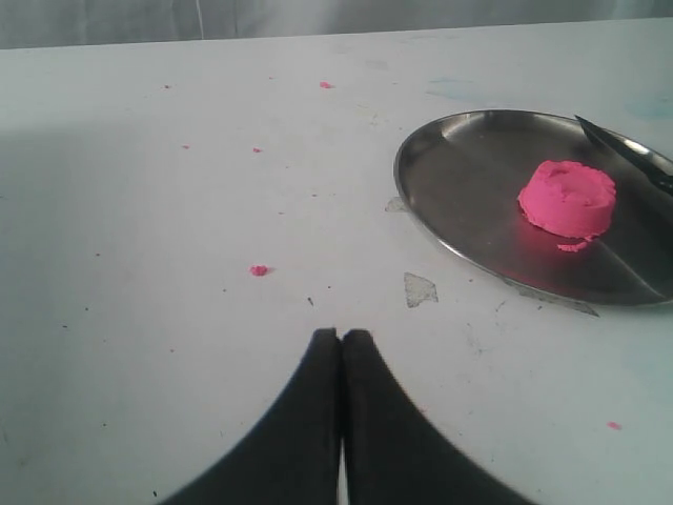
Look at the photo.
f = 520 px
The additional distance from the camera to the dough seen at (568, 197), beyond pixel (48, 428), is 5.3 inches.
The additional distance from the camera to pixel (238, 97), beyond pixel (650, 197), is 4.4 inches.
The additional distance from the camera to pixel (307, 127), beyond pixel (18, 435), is 10.3 inches.
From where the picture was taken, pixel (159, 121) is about 19.5 inches away.
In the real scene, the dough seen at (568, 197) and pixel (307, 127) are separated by 9.6 inches, point to point.
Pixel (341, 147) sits 18.9 inches from the camera.
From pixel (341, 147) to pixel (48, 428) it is 12.6 inches.
